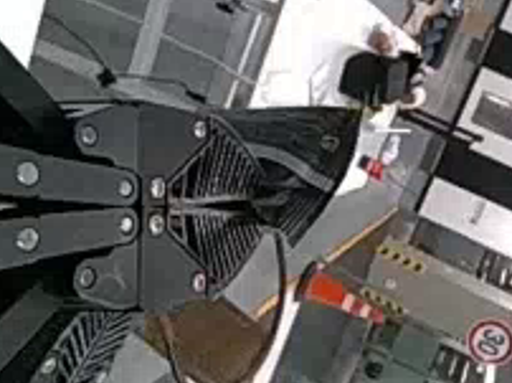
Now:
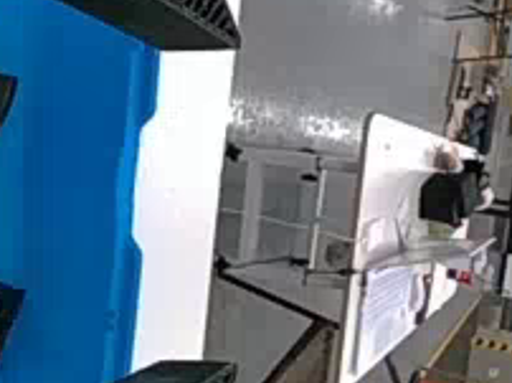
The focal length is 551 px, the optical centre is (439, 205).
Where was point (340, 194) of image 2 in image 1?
hidden
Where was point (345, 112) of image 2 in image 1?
out of view
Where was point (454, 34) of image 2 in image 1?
out of view
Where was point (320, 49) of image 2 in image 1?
out of view
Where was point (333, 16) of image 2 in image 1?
out of view
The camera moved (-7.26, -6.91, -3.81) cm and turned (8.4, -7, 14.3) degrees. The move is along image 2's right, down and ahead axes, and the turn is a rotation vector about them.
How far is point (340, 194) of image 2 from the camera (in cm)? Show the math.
In image 1: hidden, so can't triangulate
Estimated depth ≈ 262.1 cm
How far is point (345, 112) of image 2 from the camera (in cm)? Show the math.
In image 1: out of view, so can't triangulate
Estimated depth ≈ 275.2 cm
